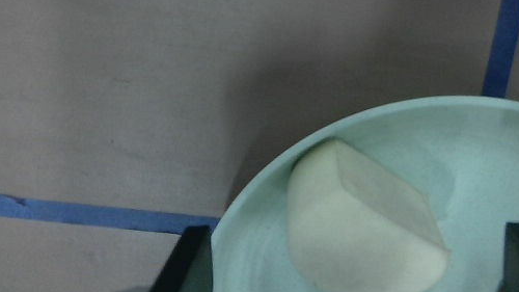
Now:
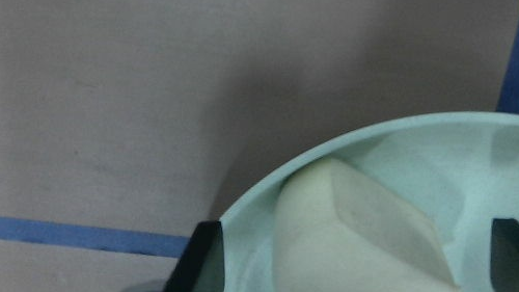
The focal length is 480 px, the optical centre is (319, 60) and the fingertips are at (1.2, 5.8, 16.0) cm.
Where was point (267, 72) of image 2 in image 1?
[279, 66]
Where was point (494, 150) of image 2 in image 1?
[480, 133]
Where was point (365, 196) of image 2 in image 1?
[367, 173]
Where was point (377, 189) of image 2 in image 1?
[376, 168]
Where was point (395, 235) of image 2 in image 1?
[393, 205]
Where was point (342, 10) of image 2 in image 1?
[344, 12]
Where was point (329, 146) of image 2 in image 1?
[335, 127]
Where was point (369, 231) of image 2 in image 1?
[370, 200]
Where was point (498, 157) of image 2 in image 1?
[484, 140]
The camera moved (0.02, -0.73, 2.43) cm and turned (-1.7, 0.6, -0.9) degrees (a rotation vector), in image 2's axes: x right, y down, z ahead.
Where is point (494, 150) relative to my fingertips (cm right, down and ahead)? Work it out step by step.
Match in image 1: (480, 133)
Lens distortion: small
Corrected for the turn = (480, 133) rotated by (1.7, -0.6, 0.9) degrees = (473, 121)
Shift in y = 121 - 150 = -29 px
Pixels from centre = 121 - 60 = 61 px
Depth = (focal length * move down - pixels from centre * move ahead) / shift = (480 * (-0.73) - 61 * 2.43) / (-29) = (-350.4 - 148.23) / (-29) = -498.63 / (-29) = 17.2 cm
Right of the camera = (x - centre x) * depth / focal length = (494 - 319) * 17.2 / 480 = 6.3 cm
Down from the camera = (y - centre y) * depth / focal length = (150 - 60) * 17.2 / 480 = 3.2 cm
From the fingertips = (right, down, depth) - fingertips = (6.3, 3.2, 17.2) - (1.2, 5.8, 16.0) = (5.1, -2.6, 1.2) cm
Between the fingers? no
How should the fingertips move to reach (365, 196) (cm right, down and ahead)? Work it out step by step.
Match in image 1: (367, 173)
Lens distortion: small
Corrected for the turn = (367, 173) rotated by (1.7, -0.6, 0.9) degrees = (360, 159)
Shift in y = 159 - 196 = -37 px
Pixels from centre = 159 - 60 = 99 px
Depth = (focal length * move down - pixels from centre * move ahead) / shift = (480 * (-0.73) - 99 * 2.43) / (-37) = (-350.4 - 240.57) / (-37) = -590.97 / (-37) = 16.0 cm
Right of the camera = (x - centre x) * depth / focal length = (365 - 319) * 16.0 / 480 = 1.5 cm
Down from the camera = (y - centre y) * depth / focal length = (196 - 60) * 16.0 / 480 = 4.5 cm
From the fingertips = (right, down, depth) - fingertips = (1.5, 4.5, 16.0) - (1.2, 5.8, 16.0) = (0.3, -1.3, 0.0) cm
Between the fingers? maybe
